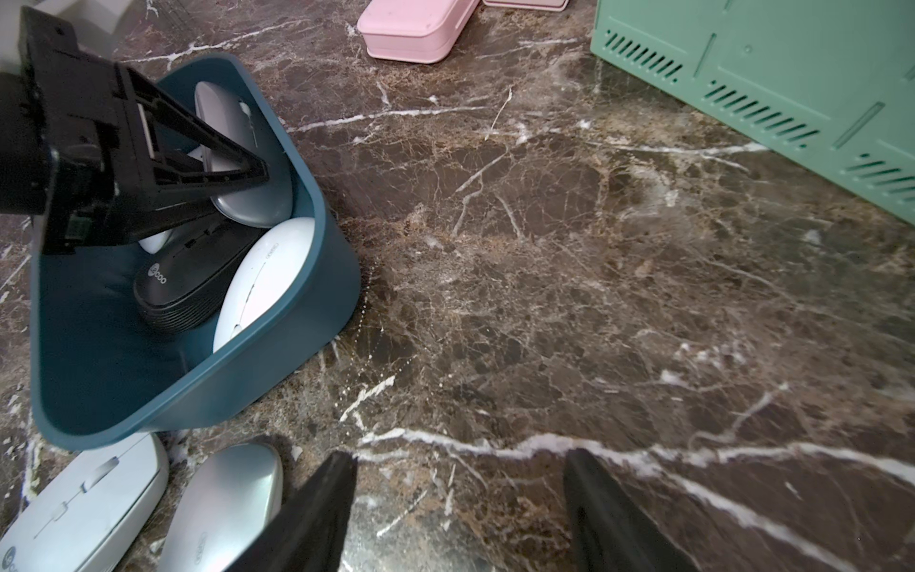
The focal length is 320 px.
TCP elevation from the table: 0.08 metres
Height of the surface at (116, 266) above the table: 0.03 metres
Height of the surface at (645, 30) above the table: 0.03 metres
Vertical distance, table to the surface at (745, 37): 0.04 metres
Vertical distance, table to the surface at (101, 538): 0.02 metres
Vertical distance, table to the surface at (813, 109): 0.03 metres
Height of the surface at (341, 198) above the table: 0.00 metres
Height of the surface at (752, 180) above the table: 0.00 metres
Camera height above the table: 0.18 metres
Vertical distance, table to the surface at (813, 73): 0.04 metres
